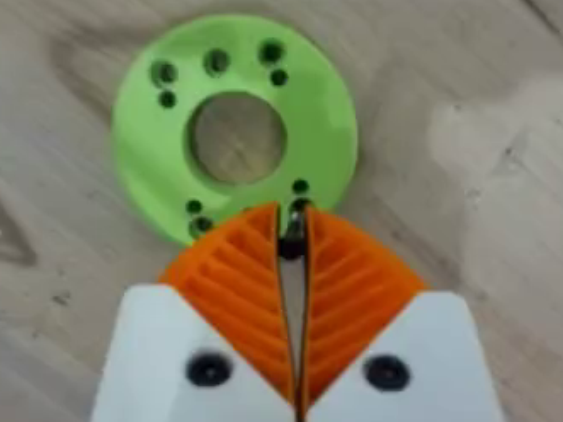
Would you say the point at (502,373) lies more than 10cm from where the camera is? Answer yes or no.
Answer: yes
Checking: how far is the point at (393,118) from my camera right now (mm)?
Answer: 241mm
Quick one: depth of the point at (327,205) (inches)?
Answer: 9.0in
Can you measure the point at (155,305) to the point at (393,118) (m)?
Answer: 0.127m
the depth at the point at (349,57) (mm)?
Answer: 235mm
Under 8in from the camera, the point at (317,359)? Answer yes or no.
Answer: yes
